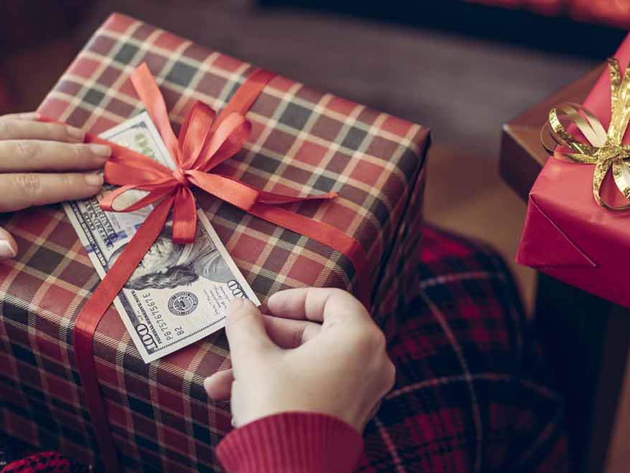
A grasp on the hundred dollar bill near (167,268) requires a jaw opening of about seventy-four millimetres.
